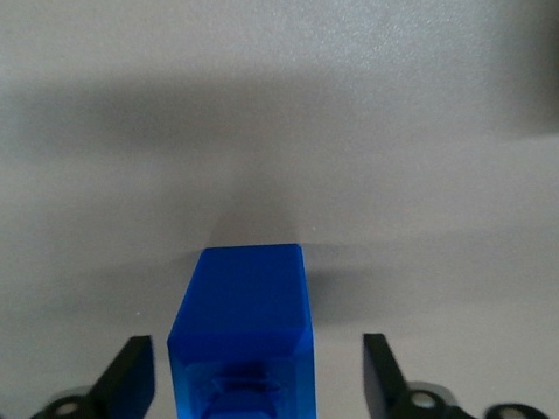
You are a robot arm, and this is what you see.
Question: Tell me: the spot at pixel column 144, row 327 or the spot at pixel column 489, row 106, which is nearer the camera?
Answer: The spot at pixel column 489, row 106, it seems.

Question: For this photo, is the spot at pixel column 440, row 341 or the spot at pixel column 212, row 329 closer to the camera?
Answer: The spot at pixel column 212, row 329 is nearer the lens.

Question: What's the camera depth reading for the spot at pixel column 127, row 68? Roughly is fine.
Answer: 18 centimetres or so.

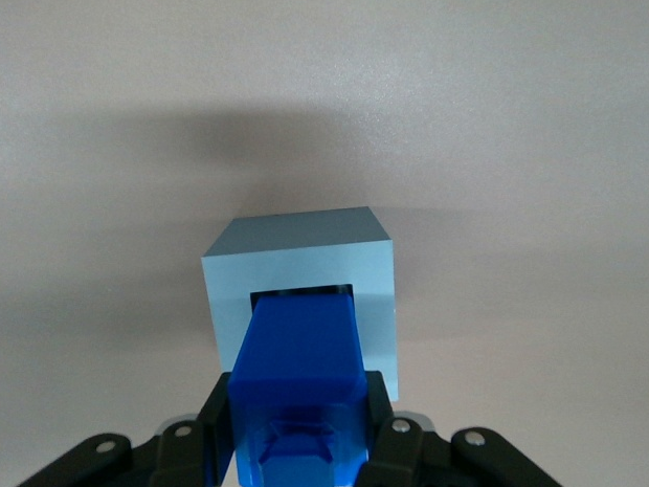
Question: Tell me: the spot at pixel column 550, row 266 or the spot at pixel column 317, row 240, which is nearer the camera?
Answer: The spot at pixel column 317, row 240, it seems.

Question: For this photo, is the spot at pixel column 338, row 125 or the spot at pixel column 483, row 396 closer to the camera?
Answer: The spot at pixel column 338, row 125 is nearer the lens.

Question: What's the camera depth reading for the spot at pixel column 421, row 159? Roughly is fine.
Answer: 26 centimetres or so.

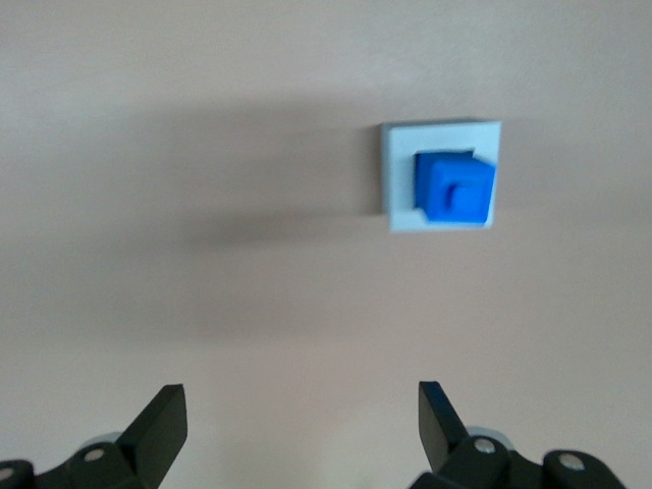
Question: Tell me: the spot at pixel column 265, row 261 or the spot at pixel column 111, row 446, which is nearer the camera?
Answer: The spot at pixel column 111, row 446, it seems.

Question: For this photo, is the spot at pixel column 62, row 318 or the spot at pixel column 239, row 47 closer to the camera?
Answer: The spot at pixel column 239, row 47 is nearer the lens.

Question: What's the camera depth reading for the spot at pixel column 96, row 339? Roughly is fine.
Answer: 50 centimetres or so.

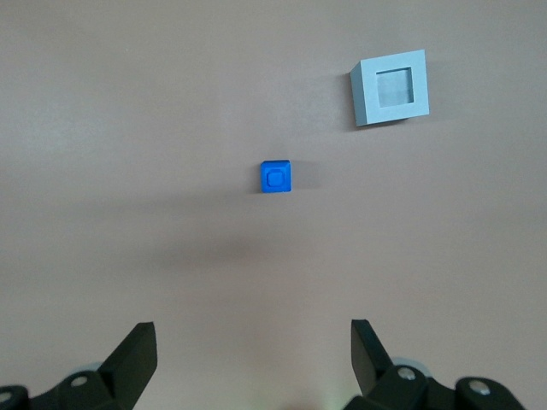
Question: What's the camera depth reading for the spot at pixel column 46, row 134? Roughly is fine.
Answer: 58 centimetres or so.

